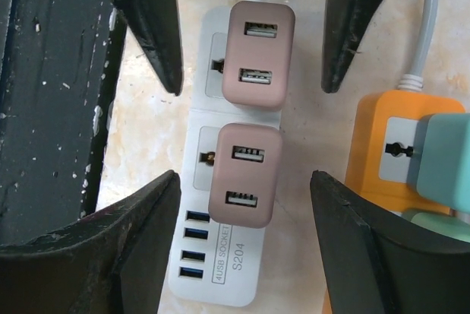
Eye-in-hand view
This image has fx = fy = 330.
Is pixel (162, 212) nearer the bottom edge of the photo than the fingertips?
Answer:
yes
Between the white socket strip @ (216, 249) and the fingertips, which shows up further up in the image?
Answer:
the fingertips
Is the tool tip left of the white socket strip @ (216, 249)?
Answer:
no
